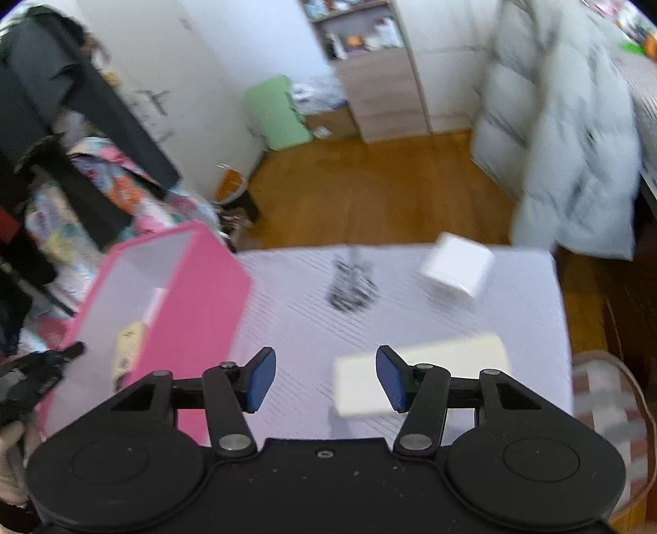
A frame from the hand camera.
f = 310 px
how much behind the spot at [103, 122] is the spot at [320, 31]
68 centimeters
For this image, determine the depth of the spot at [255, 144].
222 centimeters
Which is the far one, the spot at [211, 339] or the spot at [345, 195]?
the spot at [345, 195]
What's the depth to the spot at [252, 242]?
166 centimeters
